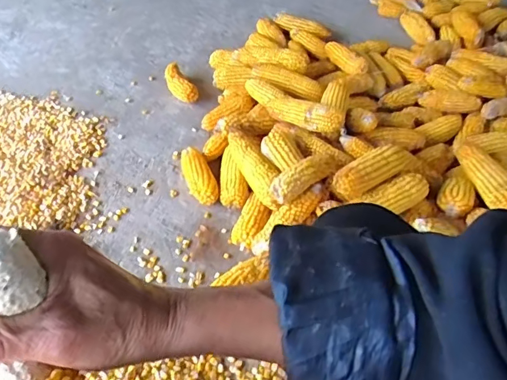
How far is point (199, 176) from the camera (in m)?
0.84
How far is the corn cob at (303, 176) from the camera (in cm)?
76.1
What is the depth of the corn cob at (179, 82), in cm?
104.5
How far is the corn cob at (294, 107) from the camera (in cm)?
90.4
